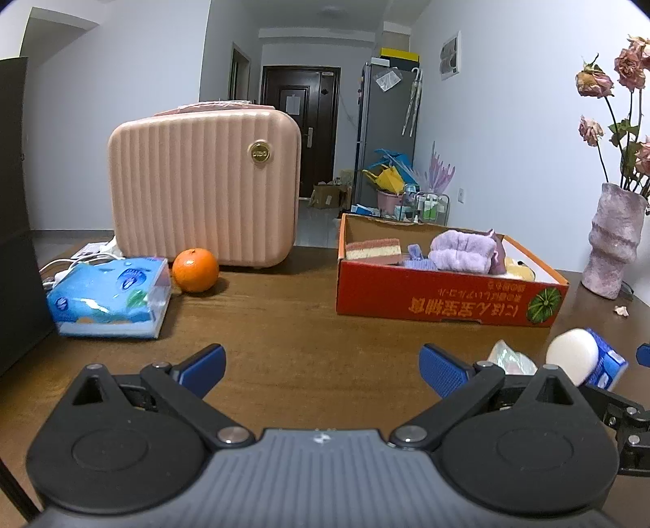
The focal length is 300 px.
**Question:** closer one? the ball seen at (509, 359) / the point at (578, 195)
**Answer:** The ball seen at (509, 359).

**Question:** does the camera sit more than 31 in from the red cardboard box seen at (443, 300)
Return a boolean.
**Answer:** False

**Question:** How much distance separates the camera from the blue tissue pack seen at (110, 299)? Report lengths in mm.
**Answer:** Around 257 mm.

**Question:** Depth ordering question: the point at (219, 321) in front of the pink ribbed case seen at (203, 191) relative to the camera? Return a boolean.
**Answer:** True

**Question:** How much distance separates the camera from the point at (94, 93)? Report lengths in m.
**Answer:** Around 1.968 m.

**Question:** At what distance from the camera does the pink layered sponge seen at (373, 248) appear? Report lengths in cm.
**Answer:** Around 37.8 cm.

